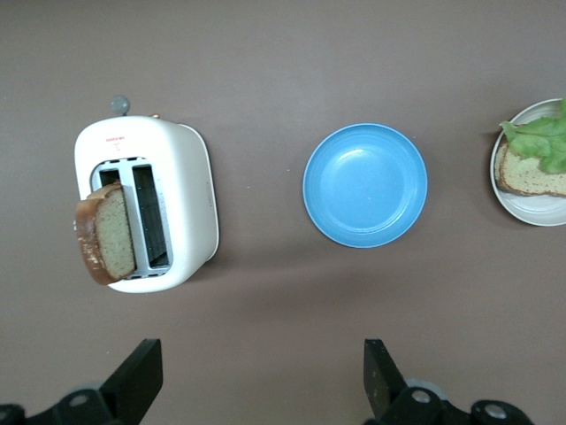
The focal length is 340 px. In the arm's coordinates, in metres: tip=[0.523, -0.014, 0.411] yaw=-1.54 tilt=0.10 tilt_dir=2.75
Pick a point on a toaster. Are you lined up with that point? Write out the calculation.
Toaster: pixel (156, 155)
Spot straight below the gripper: (289, 209)
Error right in the picture ≈ -0.155 m
Error up in the picture ≈ 0.094 m
Picture right, in the arm's axes = (cos(yaw), sin(yaw)) = (cos(-1.54), sin(-1.54)) = (0.031, -1.000)
Picture up, in the arm's axes = (-sin(yaw), cos(yaw)) = (1.000, 0.031)
Move = error right × picture right + error up × picture up = -0.155 × (0.031, -1.000) + 0.094 × (1.000, 0.031) = (0.089, 0.158) m
Goal = tip + move = (0.523, -0.014) + (0.089, 0.158) = (0.612, 0.144) m
Length of the move = √(0.089² + 0.158²) = 0.181 m
Lined up (within 0.02 m)? 0.181 ≥ 0.02, so no
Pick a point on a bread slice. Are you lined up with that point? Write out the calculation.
Bread slice: pixel (103, 226)
Spot straight below the gripper: (289, 209)
Error right in the picture ≈ -0.197 m
Error up in the picture ≈ 0.019 m, after correcting for the viewing angle (in raw pixels, the point is below the landing spot)
Picture right, in the arm's axes = (cos(yaw), sin(yaw)) = (cos(-1.54), sin(-1.54)) = (0.031, -1.000)
Picture up, in the arm's axes = (-sin(yaw), cos(yaw)) = (1.000, 0.031)
Move = error right × picture right + error up × picture up = -0.197 × (0.031, -1.000) + 0.019 × (1.000, 0.031) = (0.013, 0.198) m
Goal = tip + move = (0.523, -0.014) + (0.013, 0.198) = (0.536, 0.184) m
Length of the move = √(0.013² + 0.198²) = 0.198 m
Lined up (within 0.02 m)? 0.198 ≥ 0.02, so no
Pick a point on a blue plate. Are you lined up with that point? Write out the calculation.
Blue plate: pixel (364, 181)
Spot straight below the gripper: (289, 209)
Error right in the picture ≈ 0.124 m
Error up in the picture ≈ 0.044 m
Picture right, in the arm's axes = (cos(yaw), sin(yaw)) = (cos(-1.54), sin(-1.54)) = (0.031, -1.000)
Picture up, in the arm's axes = (-sin(yaw), cos(yaw)) = (1.000, 0.031)
Move = error right × picture right + error up × picture up = 0.124 × (0.031, -1.000) + 0.044 × (1.000, 0.031) = (0.048, -0.123) m
Goal = tip + move = (0.523, -0.014) + (0.048, -0.123) = (0.571, -0.137) m
Length of the move = √(0.048² + (-0.123)²) = 0.132 m
Lined up (within 0.02 m)? 0.132 ≥ 0.02, so no
